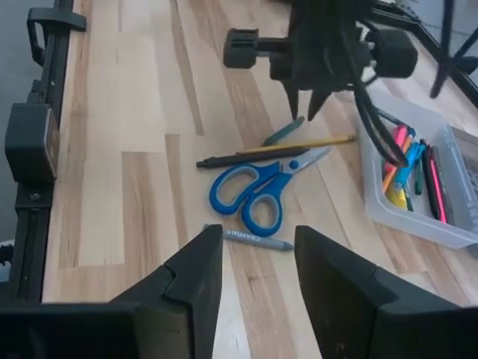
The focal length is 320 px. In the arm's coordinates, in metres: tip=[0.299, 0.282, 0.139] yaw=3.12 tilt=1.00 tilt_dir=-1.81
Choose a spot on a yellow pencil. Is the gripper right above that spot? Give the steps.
Yellow pencil: pixel (344, 139)
Going straight down, the gripper lands at: (174, 324)
Offset right in the image ≈ 0.202 m
Offset up in the image ≈ 0.240 m
Image right, in the arm's axes = (cos(yaw), sin(yaw)) = (cos(3.12), sin(3.12)) = (-1.000, 0.022)
Image up, in the arm's axes = (-sin(yaw), cos(yaw)) = (-0.022, -1.000)
Move = offset right × image right + offset up × image up = 0.202 × (-1.000, 0.022) + 0.240 × (-0.022, -1.000) = (-0.207, -0.236) m
Target = tip + move = (0.299, 0.282) + (-0.207, -0.236) = (0.092, 0.046) m
Length of the move = √((-0.207)² + (-0.236)²) = 0.314 m
Lined up (within 0.02 m)? 0.314 ≥ 0.02, so no
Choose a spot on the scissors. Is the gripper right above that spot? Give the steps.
Scissors: pixel (273, 175)
Going straight down, the gripper lands at: (174, 324)
Offset right in the image ≈ 0.089 m
Offset up in the image ≈ 0.151 m
Image right, in the arm's axes = (cos(yaw), sin(yaw)) = (cos(3.12), sin(3.12)) = (-1.000, 0.022)
Image up, in the arm's axes = (-sin(yaw), cos(yaw)) = (-0.022, -1.000)
Move = offset right × image right + offset up × image up = 0.089 × (-1.000, 0.022) + 0.151 × (-0.022, -1.000) = (-0.092, -0.149) m
Target = tip + move = (0.299, 0.282) + (-0.092, -0.149) = (0.207, 0.133) m
Length of the move = √((-0.092)² + (-0.149)²) = 0.175 m
Lined up (within 0.02 m)? 0.175 ≥ 0.02, so no
